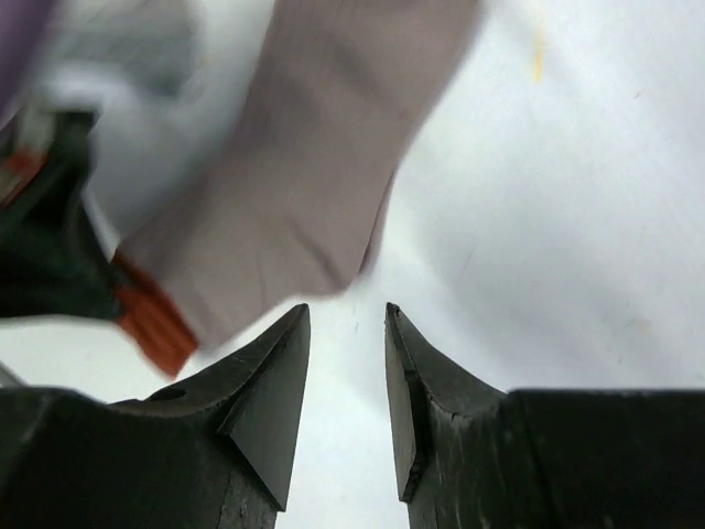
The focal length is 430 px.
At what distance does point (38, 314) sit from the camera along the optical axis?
0.193 m

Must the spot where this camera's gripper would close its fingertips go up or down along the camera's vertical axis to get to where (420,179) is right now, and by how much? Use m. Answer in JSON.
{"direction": "up", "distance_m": 0.060}

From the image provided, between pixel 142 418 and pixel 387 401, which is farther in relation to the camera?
pixel 387 401

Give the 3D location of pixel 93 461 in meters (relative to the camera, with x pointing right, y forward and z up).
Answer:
(-0.025, 0.039, -0.018)

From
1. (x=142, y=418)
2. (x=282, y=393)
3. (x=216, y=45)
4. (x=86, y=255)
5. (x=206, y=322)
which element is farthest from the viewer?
(x=206, y=322)

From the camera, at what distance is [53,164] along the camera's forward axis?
13.1 centimetres

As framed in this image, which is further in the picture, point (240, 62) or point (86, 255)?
point (240, 62)

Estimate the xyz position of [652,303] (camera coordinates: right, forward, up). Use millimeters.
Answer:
(152, 224, -22)

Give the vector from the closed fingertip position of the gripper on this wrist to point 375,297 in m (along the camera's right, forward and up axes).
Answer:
(0.013, 0.094, -0.001)

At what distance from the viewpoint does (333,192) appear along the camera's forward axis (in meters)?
0.226

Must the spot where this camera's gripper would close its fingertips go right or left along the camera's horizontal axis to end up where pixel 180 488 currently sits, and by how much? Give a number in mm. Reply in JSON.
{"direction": "left", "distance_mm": 19}

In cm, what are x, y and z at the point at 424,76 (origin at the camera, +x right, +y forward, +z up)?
(2.9, 20.1, 8.7)

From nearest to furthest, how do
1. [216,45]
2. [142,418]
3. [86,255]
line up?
[142,418], [86,255], [216,45]

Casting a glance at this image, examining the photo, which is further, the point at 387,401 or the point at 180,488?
the point at 387,401

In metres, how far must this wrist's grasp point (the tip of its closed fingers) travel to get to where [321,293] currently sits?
0.099

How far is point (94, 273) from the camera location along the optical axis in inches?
7.65

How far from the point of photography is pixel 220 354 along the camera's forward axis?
27.1 centimetres

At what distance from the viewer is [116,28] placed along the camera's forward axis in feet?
0.389

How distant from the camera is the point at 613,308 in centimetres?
22.7

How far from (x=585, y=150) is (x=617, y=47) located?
44mm

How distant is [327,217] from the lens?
23.1cm

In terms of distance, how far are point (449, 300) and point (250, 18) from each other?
173 mm

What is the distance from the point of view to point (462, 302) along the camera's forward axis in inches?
9.35

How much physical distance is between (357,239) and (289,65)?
0.303 ft

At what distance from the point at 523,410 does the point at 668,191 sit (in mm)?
220

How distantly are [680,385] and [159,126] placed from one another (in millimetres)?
317

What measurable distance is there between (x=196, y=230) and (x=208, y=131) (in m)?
0.056
